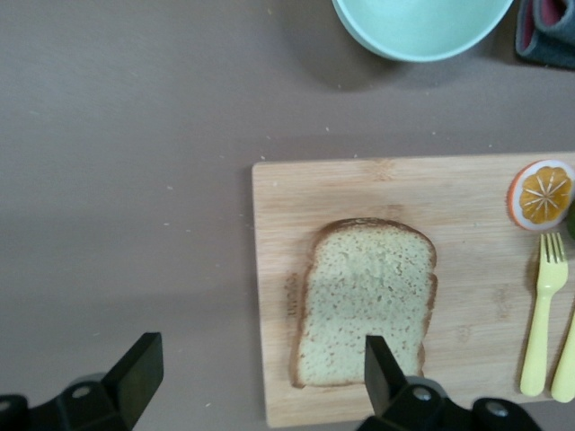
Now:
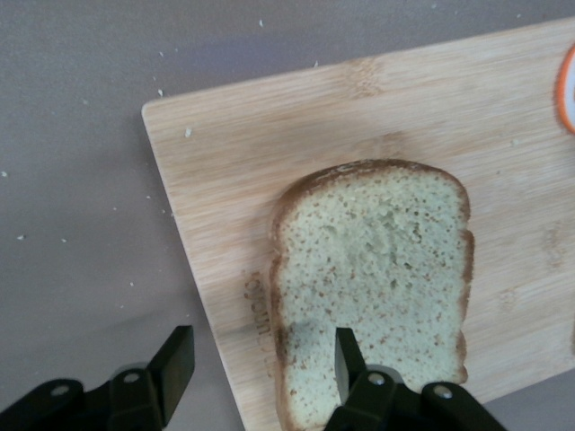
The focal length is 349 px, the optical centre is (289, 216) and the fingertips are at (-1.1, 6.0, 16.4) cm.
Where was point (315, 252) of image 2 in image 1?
[334, 267]
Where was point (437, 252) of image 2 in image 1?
[410, 284]
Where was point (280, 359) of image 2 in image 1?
[299, 331]
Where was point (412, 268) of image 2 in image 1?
[393, 290]
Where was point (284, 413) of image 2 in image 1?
[293, 369]
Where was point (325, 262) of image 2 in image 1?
[338, 274]
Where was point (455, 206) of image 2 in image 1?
[427, 256]
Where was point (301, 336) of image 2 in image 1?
[315, 318]
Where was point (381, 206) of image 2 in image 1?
[378, 247]
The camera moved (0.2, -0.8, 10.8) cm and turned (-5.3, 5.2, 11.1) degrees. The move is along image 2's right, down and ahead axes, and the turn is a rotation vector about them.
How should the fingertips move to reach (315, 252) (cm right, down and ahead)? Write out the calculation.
Same point in image 1: (334, 267)
Lens distortion: small
With the camera's turn undone = (334, 267) rotated by (5.3, -5.2, -11.1) degrees = (308, 228)
Parallax in y = 228 − 252 = -24 px
Pixels from centre = 228 − 216 = 12 px
Depth = (focal length × move down − pixels from centre × move ahead) ÷ parallax = (349 × (-0.8) − 12 × 10.8) ÷ (-24) = (-279.2 − 129.6) ÷ (-24) = -408.8 ÷ (-24) = 17.0 cm
Right of the camera = (x − centre x) × depth ÷ focal length = (315 − 289) × 17.0 ÷ 349 = 1.3 cm
Down from the camera = (y − centre y) × depth ÷ focal length = (252 − 216) × 17.0 ÷ 349 = 1.8 cm
Offset = (right, down, depth) − fingertips = (1.3, 1.8, 17.0) − (-1.1, 6.0, 16.4) = (2.4, -4.2, 0.6) cm
Between the fingers? no
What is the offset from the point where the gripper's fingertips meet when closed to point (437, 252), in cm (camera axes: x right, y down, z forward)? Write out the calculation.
Same point in image 1: (410, 284)
Lens distortion: small
With the camera's turn undone = (410, 284) rotated by (5.3, -5.2, -11.1) degrees = (382, 229)
Parallax in x = 382 − 437 = -55 px
Pixels from centre = 382 − 289 = 93 px
Depth = (focal length × move right − pixels from centre × move ahead) ÷ parallax = (349 × 0.2 − 93 × 10.8) ÷ (-55) = (69.8 − 1004.4) ÷ (-55) = -934.6 ÷ (-55) = 17.0 cm
Right of the camera = (x − centre x) × depth ÷ focal length = (437 − 289) × 17.0 ÷ 349 = 7.2 cm
Down from the camera = (y − centre y) × depth ÷ focal length = (252 − 216) × 17.0 ÷ 349 = 1.8 cm
Offset = (right, down, depth) − fingertips = (7.2, 1.8, 17.0) − (-1.1, 6.0, 16.4) = (8.3, -4.2, 0.6) cm
Between the fingers? no
